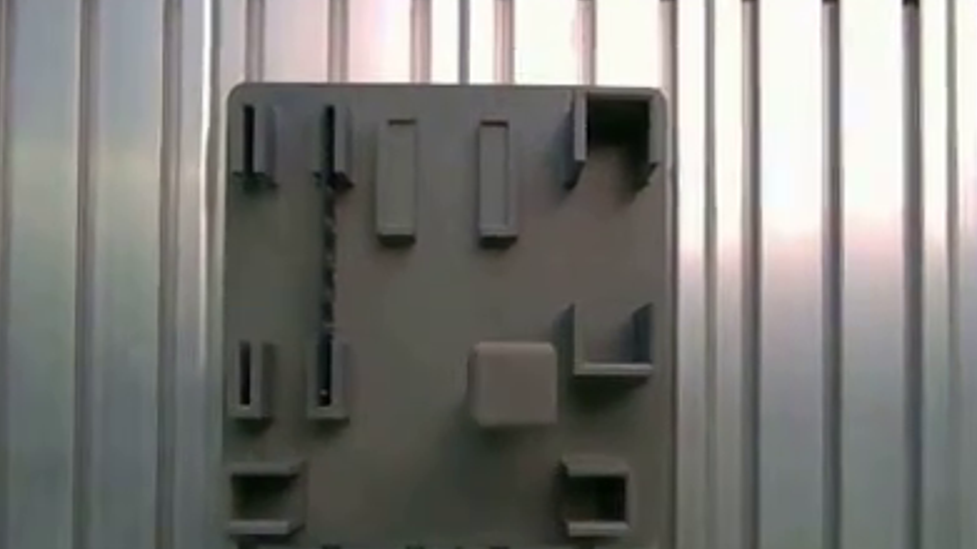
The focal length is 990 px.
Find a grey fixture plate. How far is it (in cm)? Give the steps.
Pixel: (448, 323)
Endpoints: (440, 546), (454, 87)
Apparent size = √((454 − 440)² + (546 − 87)²) = 459 px
Physical size ≈ 21.4 cm
Distance = focal length × physical size / apparent size = 990 × 21.4 / 459 = 46.2 cm
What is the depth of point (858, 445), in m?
0.474
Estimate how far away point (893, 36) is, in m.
0.477
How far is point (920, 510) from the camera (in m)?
0.474
